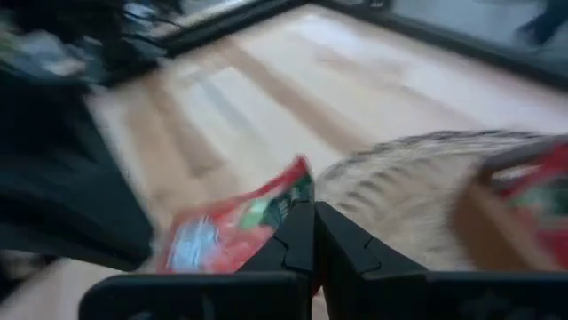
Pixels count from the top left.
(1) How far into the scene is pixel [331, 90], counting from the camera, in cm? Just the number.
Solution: 35.7
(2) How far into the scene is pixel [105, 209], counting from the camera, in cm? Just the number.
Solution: 10.5
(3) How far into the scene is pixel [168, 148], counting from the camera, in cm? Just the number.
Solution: 33.1
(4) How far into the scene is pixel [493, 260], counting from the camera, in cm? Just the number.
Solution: 17.7
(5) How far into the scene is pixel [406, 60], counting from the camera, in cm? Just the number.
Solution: 37.6
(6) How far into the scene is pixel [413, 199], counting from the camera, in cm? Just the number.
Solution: 23.1
